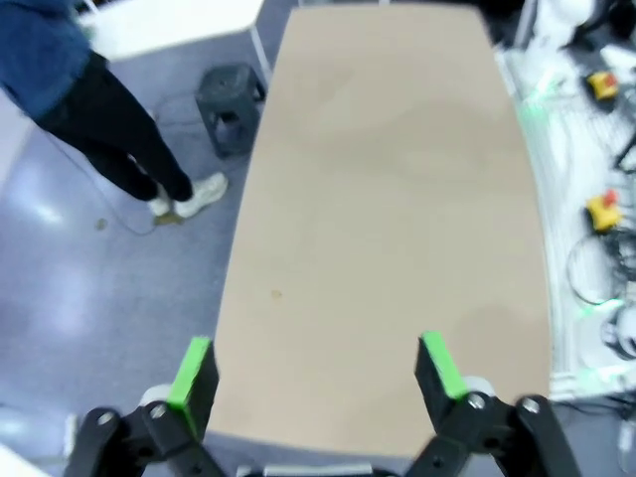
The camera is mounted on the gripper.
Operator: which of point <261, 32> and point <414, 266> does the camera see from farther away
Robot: The more distant is point <261, 32>.
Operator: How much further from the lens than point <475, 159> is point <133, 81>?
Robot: Around 169.9 cm, I think.
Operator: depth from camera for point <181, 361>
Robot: That's 151.1 cm.
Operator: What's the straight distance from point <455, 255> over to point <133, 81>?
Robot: Roughly 276.9 cm.
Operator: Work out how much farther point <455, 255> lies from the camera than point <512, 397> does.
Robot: Point <455, 255> sits 11.5 cm further back.
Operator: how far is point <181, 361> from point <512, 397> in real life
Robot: About 141.3 cm.
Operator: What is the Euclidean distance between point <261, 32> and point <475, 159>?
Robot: My estimate is 234.1 cm.
